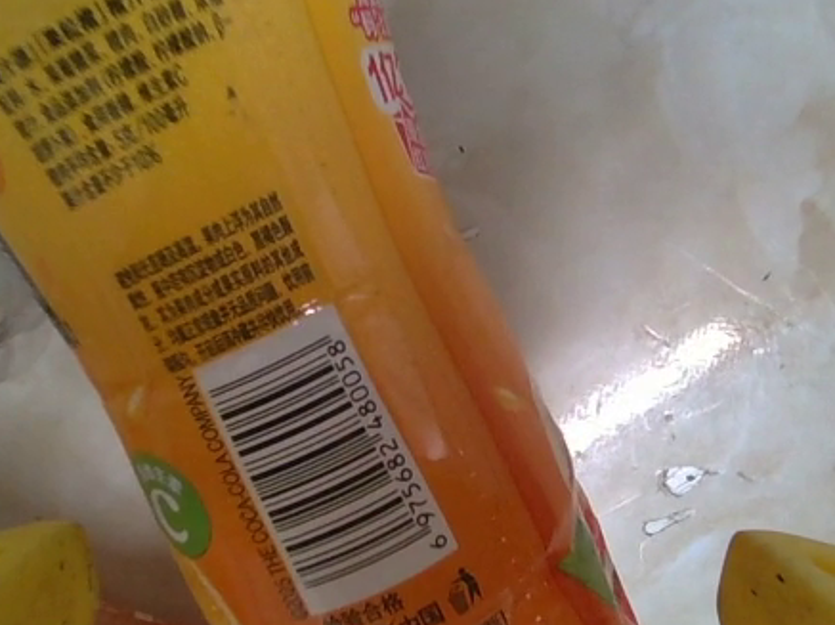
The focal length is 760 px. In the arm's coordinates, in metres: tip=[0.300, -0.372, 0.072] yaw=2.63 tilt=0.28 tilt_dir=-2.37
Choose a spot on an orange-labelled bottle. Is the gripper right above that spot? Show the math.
Orange-labelled bottle: at (281, 302)
Where the gripper would land: (408, 563)
Error right in the image ≈ -0.014 m
Error up in the image ≈ 0.035 m
Image right, in the arm's axes = (cos(yaw), sin(yaw)) = (cos(2.63), sin(2.63)) = (-0.872, 0.490)
Image up, in the arm's axes = (-sin(yaw), cos(yaw)) = (-0.490, -0.872)
Move = error right × image right + error up × image up = -0.014 × (-0.872, 0.490) + 0.035 × (-0.490, -0.872) = (-0.005, -0.037) m
New position = tip + move = (0.300, -0.372) + (-0.005, -0.037) = (0.295, -0.409) m
Distance to move = √((-0.005)² + (-0.037)²) = 0.037 m
Lined up (within 0.02 m)? 0.037 ≥ 0.02, so no
